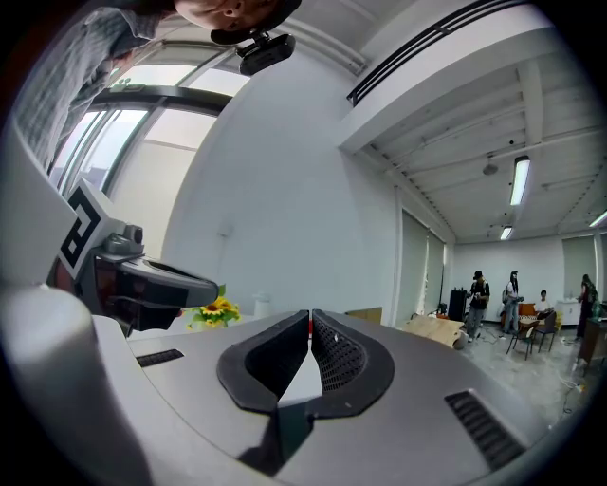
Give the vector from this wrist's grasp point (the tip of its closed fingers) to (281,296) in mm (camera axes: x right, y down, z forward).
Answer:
(-181, 339, 867)

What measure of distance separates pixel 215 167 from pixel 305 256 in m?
0.926

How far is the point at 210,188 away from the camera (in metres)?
0.819

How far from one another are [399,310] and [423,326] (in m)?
0.600

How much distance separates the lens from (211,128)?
31.83 inches

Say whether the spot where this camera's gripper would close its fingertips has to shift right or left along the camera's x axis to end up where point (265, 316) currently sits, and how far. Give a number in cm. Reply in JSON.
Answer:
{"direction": "left", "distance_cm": 20.4}

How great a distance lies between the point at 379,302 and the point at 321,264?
93.8cm

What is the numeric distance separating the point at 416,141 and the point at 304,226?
1.659 metres

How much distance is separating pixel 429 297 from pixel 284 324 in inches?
161.90

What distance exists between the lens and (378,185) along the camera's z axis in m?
1.631

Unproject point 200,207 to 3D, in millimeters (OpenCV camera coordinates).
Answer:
(-690, -220, 787)

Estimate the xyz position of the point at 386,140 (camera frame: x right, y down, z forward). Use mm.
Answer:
(926, -1195, 1358)

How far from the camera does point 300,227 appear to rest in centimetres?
109.0

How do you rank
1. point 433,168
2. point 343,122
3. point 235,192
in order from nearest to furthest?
point 235,192
point 343,122
point 433,168

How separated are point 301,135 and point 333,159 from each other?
1.285 ft

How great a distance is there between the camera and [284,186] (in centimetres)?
105.6

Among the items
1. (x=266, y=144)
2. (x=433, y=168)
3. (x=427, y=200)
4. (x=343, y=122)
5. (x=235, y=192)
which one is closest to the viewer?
(x=235, y=192)

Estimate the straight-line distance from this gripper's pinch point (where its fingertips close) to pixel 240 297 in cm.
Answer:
91.4

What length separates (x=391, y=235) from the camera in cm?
166.6

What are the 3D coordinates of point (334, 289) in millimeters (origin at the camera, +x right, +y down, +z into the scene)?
(228, 409, 1188)

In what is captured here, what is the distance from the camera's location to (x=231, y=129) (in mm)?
888

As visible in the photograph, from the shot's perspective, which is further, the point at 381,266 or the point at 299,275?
the point at 381,266

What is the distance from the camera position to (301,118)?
46.33 inches

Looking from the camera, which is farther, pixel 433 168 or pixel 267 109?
pixel 433 168

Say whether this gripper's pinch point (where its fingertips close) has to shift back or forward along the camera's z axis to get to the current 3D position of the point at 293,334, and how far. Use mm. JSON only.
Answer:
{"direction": "back", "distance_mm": 23}

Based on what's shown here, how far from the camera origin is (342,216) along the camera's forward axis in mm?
1294

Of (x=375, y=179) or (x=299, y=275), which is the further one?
(x=375, y=179)
